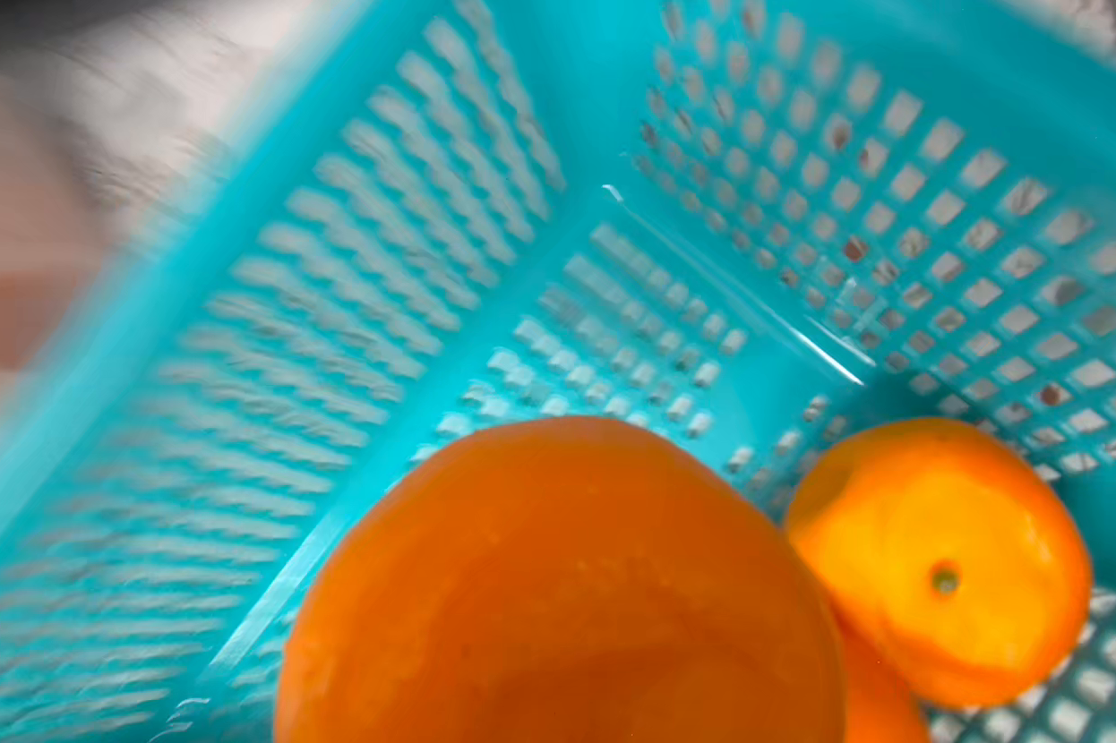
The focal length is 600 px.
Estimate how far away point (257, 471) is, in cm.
19.5
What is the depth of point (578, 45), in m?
0.175
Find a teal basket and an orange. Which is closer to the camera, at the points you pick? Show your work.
Teal basket: at (681, 172), depth ~ 20.2 cm
Orange: at (938, 537), depth ~ 15.5 cm
Depths: 15.5 < 20.2
Answer: orange
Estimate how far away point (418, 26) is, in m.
0.145
